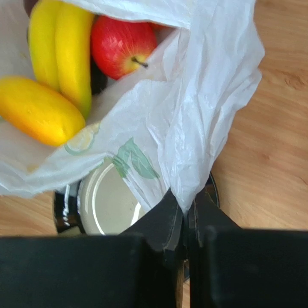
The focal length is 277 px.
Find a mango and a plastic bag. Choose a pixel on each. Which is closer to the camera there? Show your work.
Mango: at (35, 110), depth ≈ 27.7 cm
Plastic bag: at (199, 109), depth ≈ 12.1 cm
Depths: 12.1 < 27.7
Closer to the camera: plastic bag
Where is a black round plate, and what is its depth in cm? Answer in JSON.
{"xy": [62, 212], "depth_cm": 37.0}
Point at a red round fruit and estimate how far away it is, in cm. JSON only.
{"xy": [119, 42], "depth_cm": 30.9}
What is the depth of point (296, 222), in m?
0.34
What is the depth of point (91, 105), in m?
0.33
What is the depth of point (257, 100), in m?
0.35
